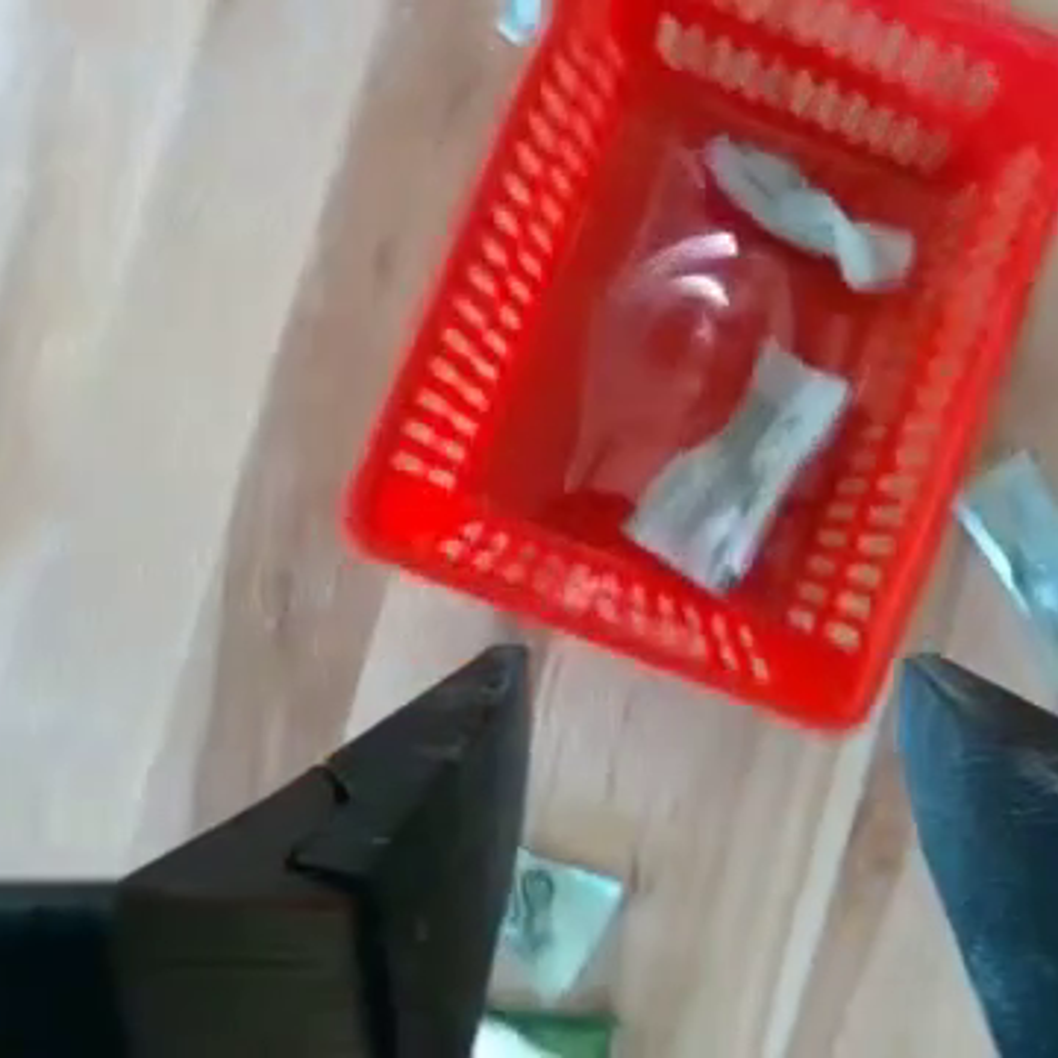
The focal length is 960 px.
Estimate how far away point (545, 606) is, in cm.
19.2
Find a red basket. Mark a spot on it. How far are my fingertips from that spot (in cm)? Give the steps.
Where the fingertips would meet: pixel (730, 705), depth ≈ 11.0 cm
Red basket: pixel (924, 101), depth ≈ 22.3 cm
Forward = object depth - fingertip depth = 22.3 - 11.0 = 11.3 cm
Right of the fingertips ≈ 5.6 cm
Down from the fingertips ≈ -12.2 cm
Straight-line distance = √(forward² + right² + down²) = √(11.3² + 5.6² + (-12.2)²) = 17.5 cm
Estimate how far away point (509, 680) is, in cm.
9.6
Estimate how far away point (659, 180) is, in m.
0.25
